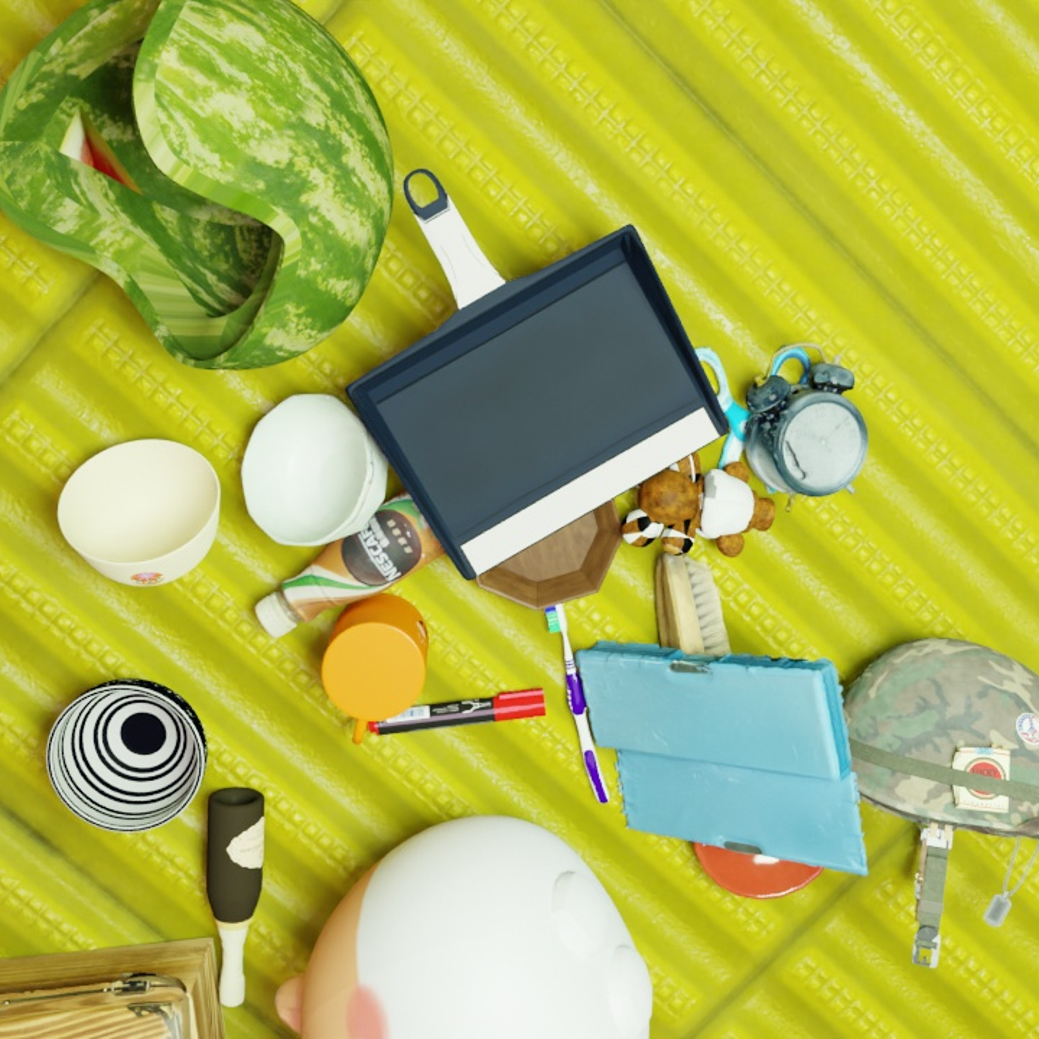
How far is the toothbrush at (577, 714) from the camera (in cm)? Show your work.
Edge pixels: (552, 605), (601, 803)
Real size across the view ≈ 16.9 cm
Size in the image = √((601 − 552)² + (803 − 605)²) = 204 px
Focal length ≈ 1320 px
Depth = focal length × real size / size in the image = 1320 × 16.9 / 204 = 109.4 cm
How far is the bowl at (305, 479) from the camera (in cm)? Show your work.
Edge pixels: (314, 393), (314, 547)
Real size across the view ≈ 11.8 cm
Size in the image = 547 − 393 = 154 px
Depth = focal length × real size / size in the image = 1320 × 11.8 / 154 = 101.1 cm
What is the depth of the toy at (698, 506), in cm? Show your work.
Edge pixels: (635, 500), (775, 515)
Real size across the view ≈ 11.1 cm
Size in the image = √((775 − 635)² + (515 − 500)²) = 141 px
Depth = focal length × real size / size in the image = 1320 × 11.1 / 141 = 103.9 cm
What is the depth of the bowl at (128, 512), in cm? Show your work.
Edge pixels: (56, 512), (220, 512)
Real size across the view ≈ 12.5 cm
Size in the image = 220 − 56 = 164 px
Depth = focal length × real size / size in the image = 1320 × 12.5 / 164 = 100.6 cm
